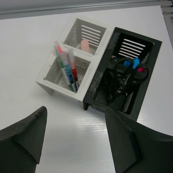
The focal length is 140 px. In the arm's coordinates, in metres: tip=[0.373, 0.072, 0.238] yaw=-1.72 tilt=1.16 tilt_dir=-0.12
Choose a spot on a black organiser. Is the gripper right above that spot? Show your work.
Black organiser: pixel (96, 90)
Where the gripper would land: (83, 124)
Error right in the image ~ 0.031 m
Error up in the image ~ 0.057 m
Image right, in the arm's axes = (cos(yaw), sin(yaw)) = (cos(-1.72), sin(-1.72)) = (-0.149, -0.989)
Image up, in the arm's axes = (-sin(yaw), cos(yaw)) = (0.989, -0.149)
Move = error right * image right + error up * image up = 0.031 * (-0.149, -0.989) + 0.057 * (0.989, -0.149) = (0.052, -0.039) m
New position = tip + move = (0.373, 0.072) + (0.052, -0.039) = (0.425, 0.033) m
Length of the move = sqrt(0.052**2 + (-0.039)**2) = 0.065 m
Lined up (within 0.02 m)? 0.065 >= 0.02, so no
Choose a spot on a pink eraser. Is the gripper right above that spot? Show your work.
Pink eraser: pixel (85, 45)
Where the gripper would land: (83, 124)
Error right in the image ~ 0.012 m
Error up in the image ~ 0.204 m
Image right, in the arm's axes = (cos(yaw), sin(yaw)) = (cos(-1.72), sin(-1.72)) = (-0.149, -0.989)
Image up, in the arm's axes = (-sin(yaw), cos(yaw)) = (0.989, -0.149)
Move = error right * image right + error up * image up = 0.012 * (-0.149, -0.989) + 0.204 * (0.989, -0.149) = (0.200, -0.042) m
New position = tip + move = (0.373, 0.072) + (0.200, -0.042) = (0.573, 0.030) m
Length of the move = sqrt(0.200**2 + (-0.042)**2) = 0.204 m
Lined up (within 0.02 m)? 0.204 >= 0.02, so no
